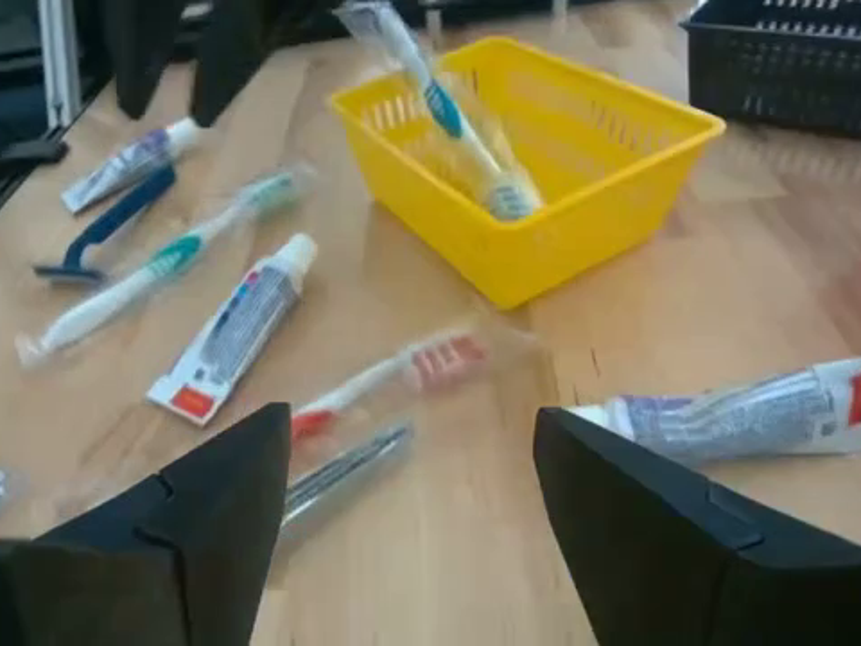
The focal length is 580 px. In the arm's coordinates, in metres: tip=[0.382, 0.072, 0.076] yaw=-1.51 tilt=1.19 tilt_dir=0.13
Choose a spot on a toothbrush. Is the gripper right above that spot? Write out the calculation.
Toothbrush: pixel (264, 196)
Spot straight below the gripper: (456, 616)
Gap right in the picture: about -0.084 m
Gap up in the picture: about 0.228 m
Picture right, in the arm's axes = (cos(yaw), sin(yaw)) = (cos(-1.51), sin(-1.51)) = (0.061, -0.998)
Picture up, in the arm's axes = (-sin(yaw), cos(yaw)) = (0.998, 0.061)
Move = gap right * picture right + gap up * picture up = -0.084 * (0.061, -0.998) + 0.228 * (0.998, 0.061) = (0.222, 0.098) m
Goal = tip + move = (0.382, 0.072) + (0.222, 0.098) = (0.604, 0.170) m
Distance to move = sqrt(0.222^2 + 0.098^2) = 0.243 m
Lined up (within 0.02 m)? 0.243 >= 0.02, so no
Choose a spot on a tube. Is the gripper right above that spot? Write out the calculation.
Tube: pixel (192, 388)
Spot straight below the gripper: (456, 616)
Gap right in the picture: about -0.101 m
Gap up in the picture: about 0.096 m
Picture right, in the arm's axes = (cos(yaw), sin(yaw)) = (cos(-1.51), sin(-1.51)) = (0.061, -0.998)
Picture up, in the arm's axes = (-sin(yaw), cos(yaw)) = (0.998, 0.061)
Move = gap right * picture right + gap up * picture up = -0.101 * (0.061, -0.998) + 0.096 * (0.998, 0.061) = (0.090, 0.107) m
Goal = tip + move = (0.382, 0.072) + (0.090, 0.107) = (0.472, 0.179) m
Distance to move = sqrt(0.090^2 + 0.107^2) = 0.140 m
Lined up (within 0.02 m)? 0.140 >= 0.02, so no
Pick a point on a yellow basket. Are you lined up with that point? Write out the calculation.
Yellow basket: pixel (608, 142)
Spot straight below the gripper: (456, 616)
Gap right in the picture: about 0.096 m
Gap up in the picture: about 0.200 m
Picture right, in the arm's axes = (cos(yaw), sin(yaw)) = (cos(-1.51), sin(-1.51)) = (0.061, -0.998)
Picture up, in the arm's axes = (-sin(yaw), cos(yaw)) = (0.998, 0.061)
Move = gap right * picture right + gap up * picture up = 0.096 * (0.061, -0.998) + 0.200 * (0.998, 0.061) = (0.205, -0.084) m
Goal = tip + move = (0.382, 0.072) + (0.205, -0.084) = (0.587, -0.012) m
Distance to move = sqrt(0.205^2 + (-0.084)^2) = 0.222 m
Lined up (within 0.02 m)? 0.222 >= 0.02, so no
